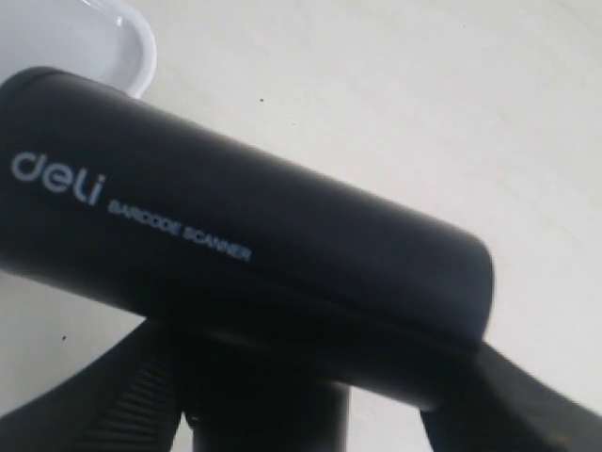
1. Need depth of the barcode scanner near x=245, y=255 from the camera. Report lengths in centimeters. Digits only.
7.7
2. Judging by depth only, is pixel x=550, y=136 nearer to the viewer than pixel x=301, y=282? Return a boolean.
False
3. Can you tell how far pixel x=350, y=379 is from the camera (centimeters)? Digits only.
8.9
4. I'd like the distance from the camera to pixel x=28, y=358. Report lengths in centimeters. Digits only.
19.4
5. Any idea how far pixel x=28, y=358 is from the barcode scanner near x=245, y=255 (centimeters)? Digits only.
16.5
6. Which of the two, pixel x=288, y=41 or pixel x=375, y=283, is further from the camera?
pixel x=288, y=41
